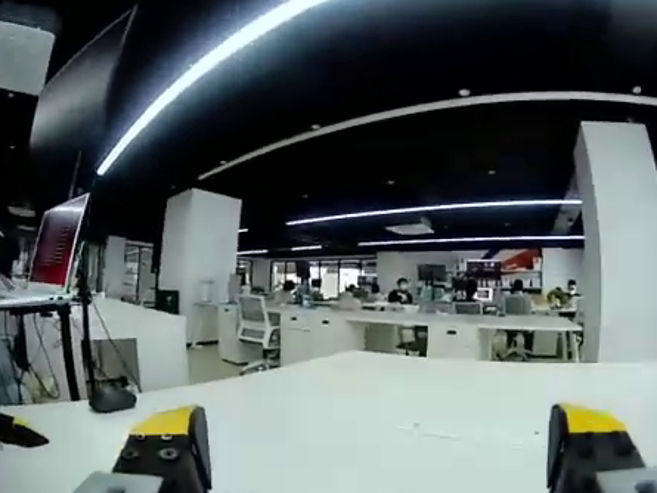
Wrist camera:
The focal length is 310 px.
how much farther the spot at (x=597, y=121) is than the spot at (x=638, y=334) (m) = 0.44
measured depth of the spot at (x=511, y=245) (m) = 4.37
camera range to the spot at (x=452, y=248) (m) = 4.71
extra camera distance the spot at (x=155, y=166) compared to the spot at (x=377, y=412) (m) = 3.76
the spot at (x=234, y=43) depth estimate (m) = 1.79
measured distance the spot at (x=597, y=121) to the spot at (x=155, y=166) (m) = 5.64
